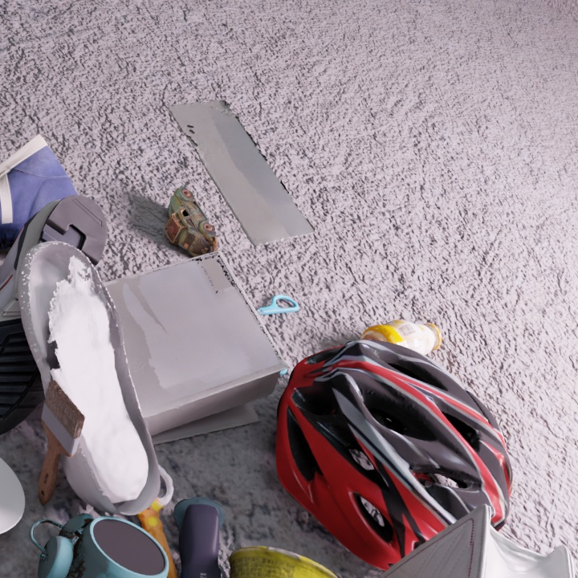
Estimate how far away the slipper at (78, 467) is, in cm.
65.1
